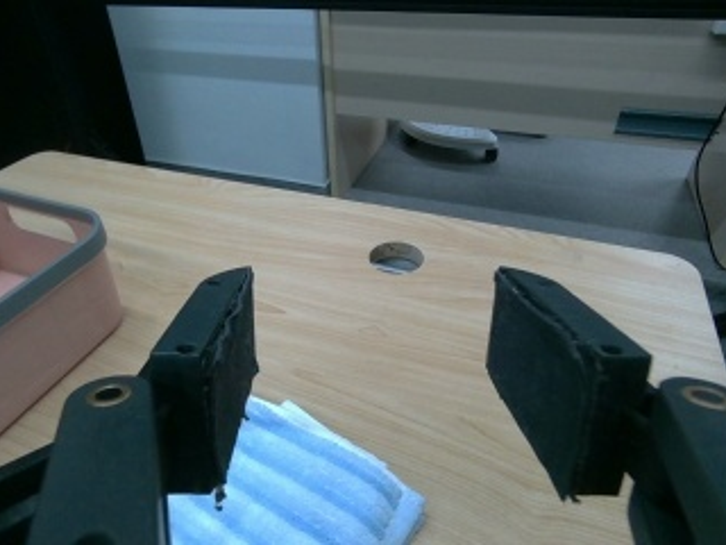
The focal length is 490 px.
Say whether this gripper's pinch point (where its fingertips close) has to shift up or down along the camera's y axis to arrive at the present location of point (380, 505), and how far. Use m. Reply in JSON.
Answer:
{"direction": "down", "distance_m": 0.111}

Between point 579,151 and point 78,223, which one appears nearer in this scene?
point 78,223

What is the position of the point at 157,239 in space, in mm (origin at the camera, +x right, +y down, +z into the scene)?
(-207, -33, 483)

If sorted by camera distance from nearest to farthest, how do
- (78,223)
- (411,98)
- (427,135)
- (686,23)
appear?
(78,223) < (686,23) < (411,98) < (427,135)

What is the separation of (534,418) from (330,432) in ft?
0.699

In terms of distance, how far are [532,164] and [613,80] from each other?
26.21 inches

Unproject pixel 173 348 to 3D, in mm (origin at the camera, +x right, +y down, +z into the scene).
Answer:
(-27, 11, 69)

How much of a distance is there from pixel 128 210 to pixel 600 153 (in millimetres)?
1912

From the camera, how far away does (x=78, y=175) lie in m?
0.601

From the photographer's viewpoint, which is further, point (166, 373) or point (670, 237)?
point (670, 237)

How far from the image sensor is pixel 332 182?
1.638 m

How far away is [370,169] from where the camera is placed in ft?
6.224

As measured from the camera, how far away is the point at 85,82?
1339mm

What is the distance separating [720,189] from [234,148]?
1.466 metres

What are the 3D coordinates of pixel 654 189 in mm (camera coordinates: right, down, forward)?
(991, -283, 1742)

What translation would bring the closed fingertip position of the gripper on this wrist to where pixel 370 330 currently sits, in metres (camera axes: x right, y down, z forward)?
(0.004, 0.038, 0.267)

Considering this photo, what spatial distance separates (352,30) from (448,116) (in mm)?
358

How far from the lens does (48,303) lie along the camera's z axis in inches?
12.06

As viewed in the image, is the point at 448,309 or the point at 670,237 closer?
the point at 448,309

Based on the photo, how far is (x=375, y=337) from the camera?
1.227 ft

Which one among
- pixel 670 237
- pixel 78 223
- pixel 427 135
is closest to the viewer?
pixel 78 223

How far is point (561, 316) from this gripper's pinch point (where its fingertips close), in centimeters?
4.4

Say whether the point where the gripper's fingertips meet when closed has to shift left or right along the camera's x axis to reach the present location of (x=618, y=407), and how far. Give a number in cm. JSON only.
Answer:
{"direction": "right", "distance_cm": 3.4}

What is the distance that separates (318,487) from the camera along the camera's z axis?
25.6 centimetres

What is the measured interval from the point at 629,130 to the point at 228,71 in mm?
1139

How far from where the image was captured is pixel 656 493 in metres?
0.067

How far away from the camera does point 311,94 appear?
4.823 ft
